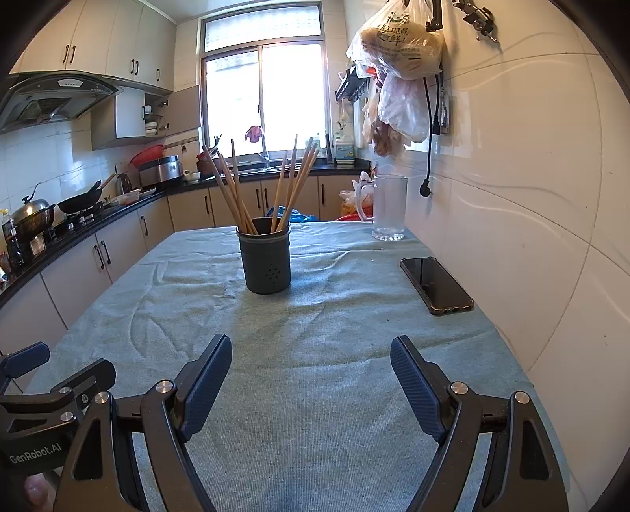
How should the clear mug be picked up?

Gently, by its handle or sides.

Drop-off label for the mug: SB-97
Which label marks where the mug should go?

The mug should go to SB-97.

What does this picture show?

A kitchen seen from behind two dark gripper jaws, with a cloth-covered table holding a cup of chopsticks, a clear mug and a phone, and cabinets, a stove and a window beyond.

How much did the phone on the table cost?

Can't tell from the photo.

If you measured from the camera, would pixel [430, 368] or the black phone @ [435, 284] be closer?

pixel [430, 368]

